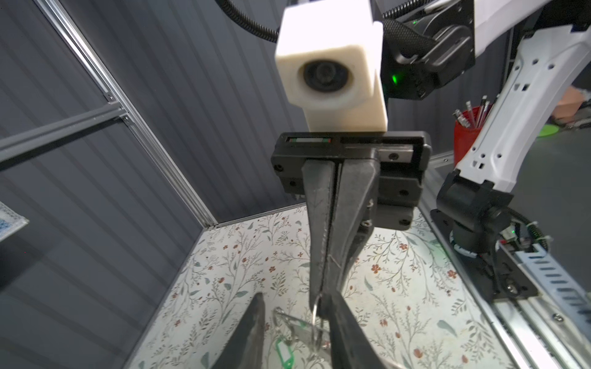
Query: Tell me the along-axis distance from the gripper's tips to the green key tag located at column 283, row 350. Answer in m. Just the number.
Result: 0.149
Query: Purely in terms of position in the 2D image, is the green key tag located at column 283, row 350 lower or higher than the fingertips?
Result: lower
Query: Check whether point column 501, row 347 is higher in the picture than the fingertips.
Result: no
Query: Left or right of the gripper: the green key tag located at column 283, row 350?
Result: left
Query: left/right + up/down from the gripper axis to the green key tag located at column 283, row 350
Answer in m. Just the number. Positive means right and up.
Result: [-0.019, -0.330]
